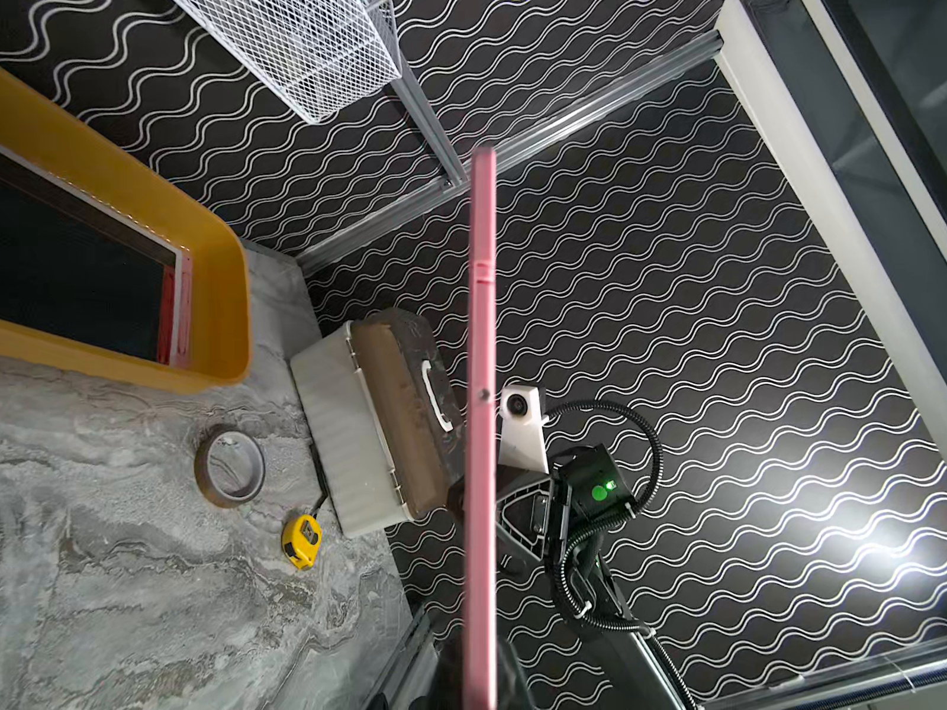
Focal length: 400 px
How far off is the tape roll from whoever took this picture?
approx. 48.1cm

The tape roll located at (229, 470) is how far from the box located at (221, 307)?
approx. 19.6cm

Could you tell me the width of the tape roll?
approx. 8.8cm

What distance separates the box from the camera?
approx. 52.4cm

